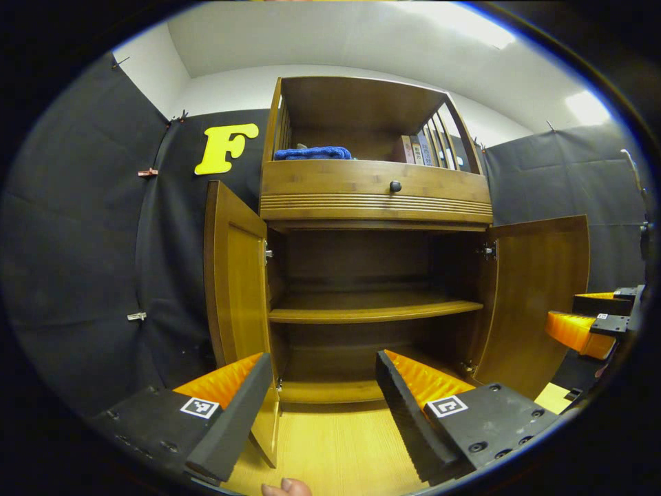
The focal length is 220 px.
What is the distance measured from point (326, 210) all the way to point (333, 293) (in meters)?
0.386

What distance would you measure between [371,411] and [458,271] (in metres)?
0.549

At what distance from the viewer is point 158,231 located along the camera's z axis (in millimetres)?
749

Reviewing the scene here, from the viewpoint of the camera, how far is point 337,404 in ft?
1.544

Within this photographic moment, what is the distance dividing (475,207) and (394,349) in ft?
2.119

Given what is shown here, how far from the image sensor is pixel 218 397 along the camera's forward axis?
0.074 meters

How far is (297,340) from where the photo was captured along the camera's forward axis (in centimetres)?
75.6

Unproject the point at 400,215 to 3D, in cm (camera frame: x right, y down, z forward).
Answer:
(14.9, -7.8, 44.8)

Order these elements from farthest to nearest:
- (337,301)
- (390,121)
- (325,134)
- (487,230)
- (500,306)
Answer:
1. (325,134)
2. (390,121)
3. (337,301)
4. (487,230)
5. (500,306)

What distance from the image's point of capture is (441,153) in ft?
2.272

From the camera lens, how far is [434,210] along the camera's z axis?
451 mm

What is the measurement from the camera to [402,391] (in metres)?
0.083

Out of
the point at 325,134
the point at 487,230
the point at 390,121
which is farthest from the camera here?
the point at 325,134

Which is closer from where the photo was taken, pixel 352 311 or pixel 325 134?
pixel 352 311

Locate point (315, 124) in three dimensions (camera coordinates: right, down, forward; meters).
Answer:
(-0.061, -0.608, 0.813)

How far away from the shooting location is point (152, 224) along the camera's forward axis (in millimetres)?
733

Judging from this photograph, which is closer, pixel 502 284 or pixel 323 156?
pixel 502 284

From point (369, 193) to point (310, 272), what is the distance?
0.431m

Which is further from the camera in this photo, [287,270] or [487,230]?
[287,270]

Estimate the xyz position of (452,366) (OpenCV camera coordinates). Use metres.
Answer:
(0.400, 0.433, 0.536)

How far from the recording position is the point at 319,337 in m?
0.763

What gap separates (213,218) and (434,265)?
2.585ft

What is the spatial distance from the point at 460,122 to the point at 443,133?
0.555ft
